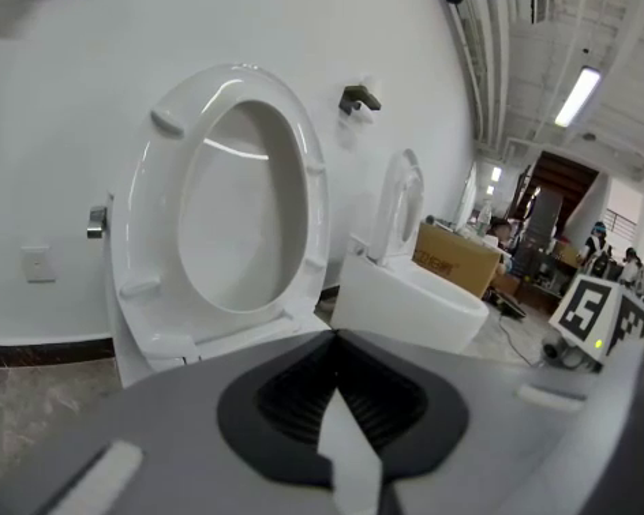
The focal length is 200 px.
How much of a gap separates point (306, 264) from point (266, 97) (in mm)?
302

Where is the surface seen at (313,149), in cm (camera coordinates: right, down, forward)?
(-1.8, -20.2, 35.1)

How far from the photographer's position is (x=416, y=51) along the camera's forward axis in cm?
84.6

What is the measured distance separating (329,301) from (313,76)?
1.138m

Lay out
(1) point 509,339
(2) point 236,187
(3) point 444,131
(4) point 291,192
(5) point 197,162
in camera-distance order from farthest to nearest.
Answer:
(3) point 444,131
(1) point 509,339
(4) point 291,192
(2) point 236,187
(5) point 197,162

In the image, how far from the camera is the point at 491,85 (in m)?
1.431

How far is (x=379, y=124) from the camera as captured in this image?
3.058ft

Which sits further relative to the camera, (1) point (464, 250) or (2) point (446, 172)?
(2) point (446, 172)

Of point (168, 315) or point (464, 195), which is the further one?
point (464, 195)

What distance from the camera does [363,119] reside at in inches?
28.50

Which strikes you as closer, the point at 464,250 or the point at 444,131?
the point at 464,250

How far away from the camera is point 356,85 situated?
2.314 feet

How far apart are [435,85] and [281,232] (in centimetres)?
182.9

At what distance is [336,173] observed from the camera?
87.4 centimetres

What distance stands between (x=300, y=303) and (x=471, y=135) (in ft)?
13.113

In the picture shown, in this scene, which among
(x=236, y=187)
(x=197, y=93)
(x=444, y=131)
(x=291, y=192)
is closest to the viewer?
(x=197, y=93)

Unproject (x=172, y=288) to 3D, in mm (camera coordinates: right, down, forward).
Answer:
(-180, 41, 220)

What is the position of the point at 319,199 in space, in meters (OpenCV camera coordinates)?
(-0.004, -0.114, 0.392)

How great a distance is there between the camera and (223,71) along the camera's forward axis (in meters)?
0.197

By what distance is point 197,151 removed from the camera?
20.4cm

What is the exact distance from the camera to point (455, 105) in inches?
63.50

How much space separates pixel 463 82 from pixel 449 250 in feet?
6.927

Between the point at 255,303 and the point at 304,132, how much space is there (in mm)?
310
